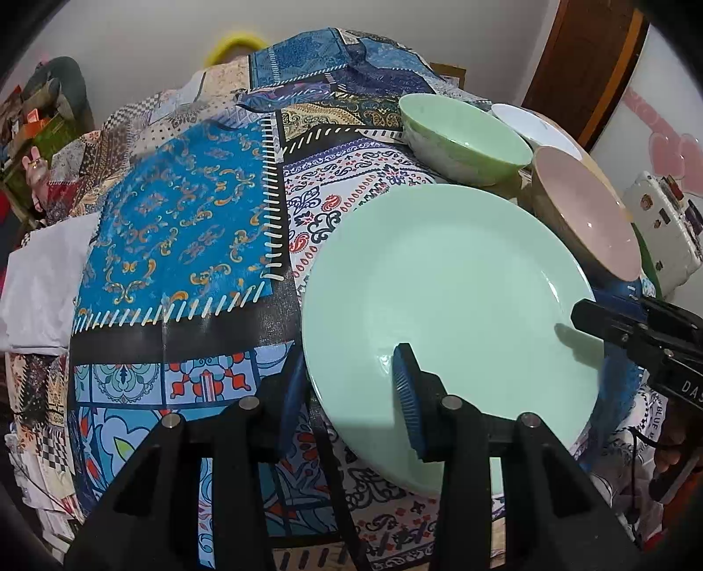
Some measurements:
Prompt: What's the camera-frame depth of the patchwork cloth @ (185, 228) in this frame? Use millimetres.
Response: About 191 millimetres.

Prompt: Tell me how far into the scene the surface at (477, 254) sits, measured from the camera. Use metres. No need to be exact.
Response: About 0.16 metres.

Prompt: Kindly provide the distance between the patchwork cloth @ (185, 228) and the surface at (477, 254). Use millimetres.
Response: About 223 millimetres.

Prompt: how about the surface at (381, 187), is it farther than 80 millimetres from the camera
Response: Yes.

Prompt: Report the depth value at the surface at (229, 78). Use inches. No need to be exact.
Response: About 20 inches.

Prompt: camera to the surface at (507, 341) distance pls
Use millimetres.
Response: About 132 millimetres.

